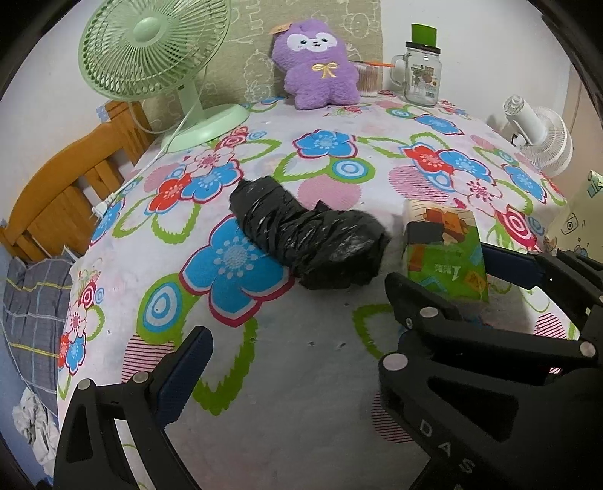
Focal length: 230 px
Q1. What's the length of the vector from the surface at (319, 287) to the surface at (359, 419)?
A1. The distance is about 7.5 cm.

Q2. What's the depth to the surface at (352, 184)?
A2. Close to 19.5 cm.

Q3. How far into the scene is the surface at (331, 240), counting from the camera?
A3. Roughly 12.1 cm.

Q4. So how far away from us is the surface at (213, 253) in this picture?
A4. Looks like 16.5 cm.

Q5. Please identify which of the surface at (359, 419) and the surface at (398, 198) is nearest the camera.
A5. Should be the surface at (359, 419).

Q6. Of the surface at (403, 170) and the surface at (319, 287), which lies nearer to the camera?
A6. Looks like the surface at (319, 287).

